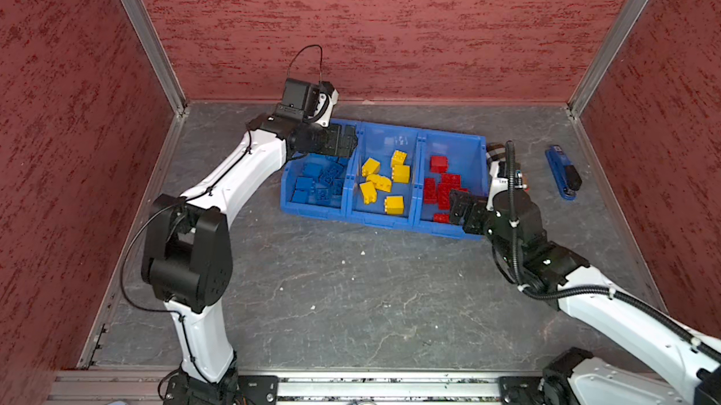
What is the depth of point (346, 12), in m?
1.027
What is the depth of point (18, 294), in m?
0.692
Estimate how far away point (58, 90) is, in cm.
77.5
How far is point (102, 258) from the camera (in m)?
0.923
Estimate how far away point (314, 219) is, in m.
0.993
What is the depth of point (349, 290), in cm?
89.0
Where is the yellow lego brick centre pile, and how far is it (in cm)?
(400, 173), 104.9 cm
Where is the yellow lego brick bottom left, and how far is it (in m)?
(394, 204), 0.989 m
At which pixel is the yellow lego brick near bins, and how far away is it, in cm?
(398, 165), 106.7 cm
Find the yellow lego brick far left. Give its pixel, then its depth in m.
(380, 182), 1.040 m
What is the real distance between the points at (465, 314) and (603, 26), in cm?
79.4
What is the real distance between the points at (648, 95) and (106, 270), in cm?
130.7
